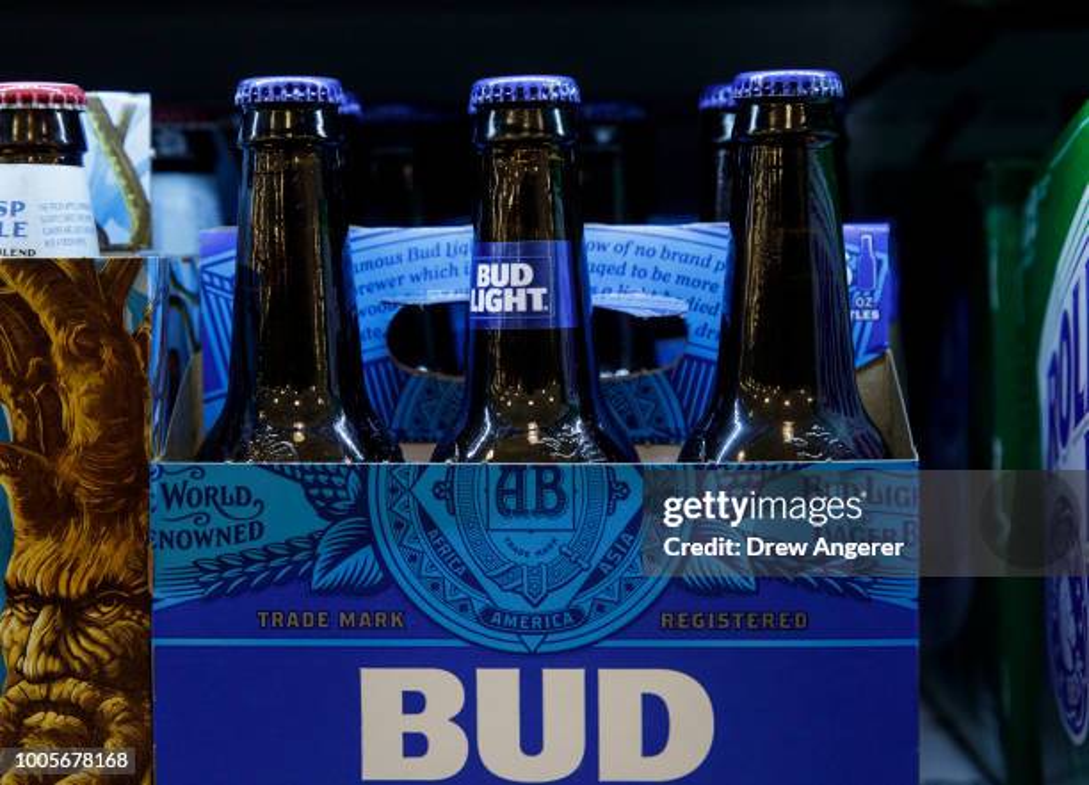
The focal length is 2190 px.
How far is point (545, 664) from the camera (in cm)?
59.4
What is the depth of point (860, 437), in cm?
65.0
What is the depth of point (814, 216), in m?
0.647
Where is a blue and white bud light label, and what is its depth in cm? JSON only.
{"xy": [522, 285], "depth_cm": 64.3}
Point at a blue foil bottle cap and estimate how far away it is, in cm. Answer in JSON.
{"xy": [787, 84], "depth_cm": 62.9}
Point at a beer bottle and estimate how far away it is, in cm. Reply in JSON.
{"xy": [785, 289], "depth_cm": 64.7}
